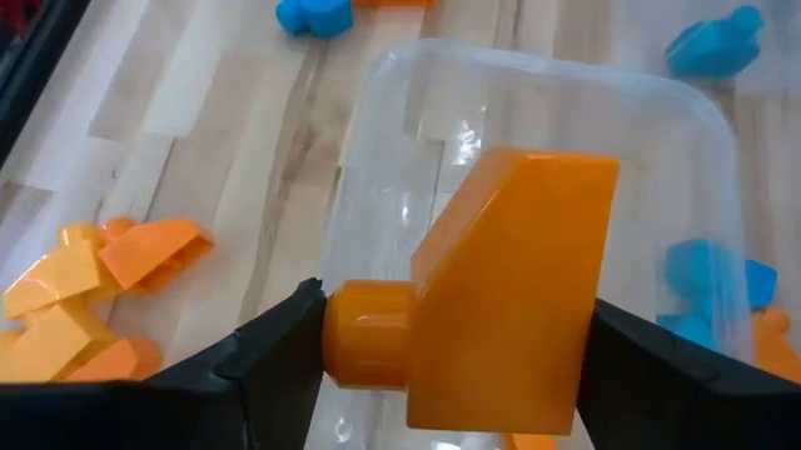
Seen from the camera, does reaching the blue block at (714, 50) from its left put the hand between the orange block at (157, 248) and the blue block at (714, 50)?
yes
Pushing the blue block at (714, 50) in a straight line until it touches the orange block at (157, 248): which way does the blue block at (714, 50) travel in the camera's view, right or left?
left
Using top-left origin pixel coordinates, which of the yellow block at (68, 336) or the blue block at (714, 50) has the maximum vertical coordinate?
the yellow block
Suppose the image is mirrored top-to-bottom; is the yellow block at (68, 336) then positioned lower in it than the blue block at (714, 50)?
no
